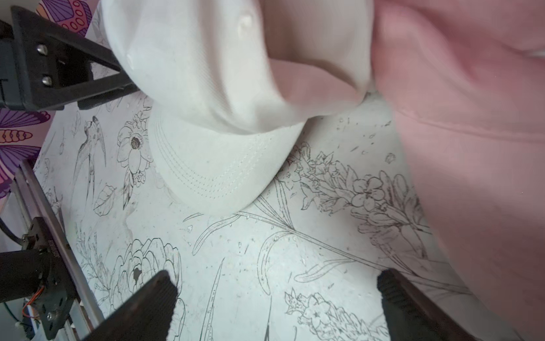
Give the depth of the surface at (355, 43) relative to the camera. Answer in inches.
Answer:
The surface at (355, 43) sits about 4.2 inches away.
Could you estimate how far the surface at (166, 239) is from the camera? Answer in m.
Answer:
The depth is 0.245 metres.
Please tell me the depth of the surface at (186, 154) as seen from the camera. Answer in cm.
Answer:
24.6 centimetres or so.
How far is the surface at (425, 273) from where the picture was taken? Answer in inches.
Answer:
The surface at (425, 273) sits about 5.2 inches away.
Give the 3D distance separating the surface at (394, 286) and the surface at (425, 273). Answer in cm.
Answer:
My estimate is 6.4 centimetres.
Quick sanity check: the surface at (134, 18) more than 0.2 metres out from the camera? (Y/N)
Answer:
N
